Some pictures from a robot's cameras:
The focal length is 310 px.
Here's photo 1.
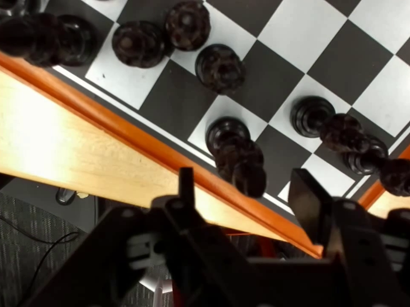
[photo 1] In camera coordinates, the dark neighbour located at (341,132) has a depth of 6.5in.
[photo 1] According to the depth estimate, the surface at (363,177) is 9.3in from the camera.
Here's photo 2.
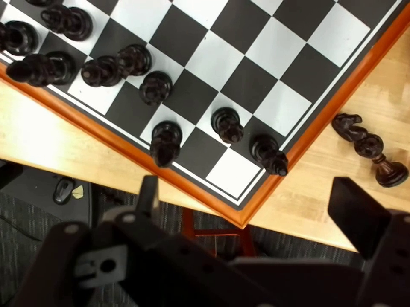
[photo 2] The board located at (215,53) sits 11.4in from the camera.
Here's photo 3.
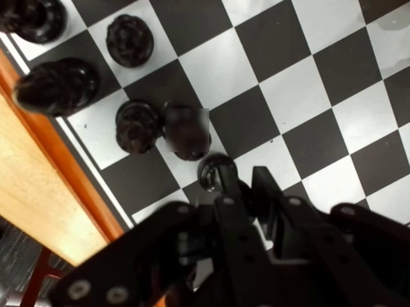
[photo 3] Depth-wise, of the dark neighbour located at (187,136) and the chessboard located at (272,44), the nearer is the dark neighbour.
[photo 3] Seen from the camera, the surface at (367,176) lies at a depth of 9.6in.
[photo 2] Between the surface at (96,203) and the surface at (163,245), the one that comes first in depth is the surface at (163,245).
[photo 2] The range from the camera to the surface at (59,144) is 12.7in.
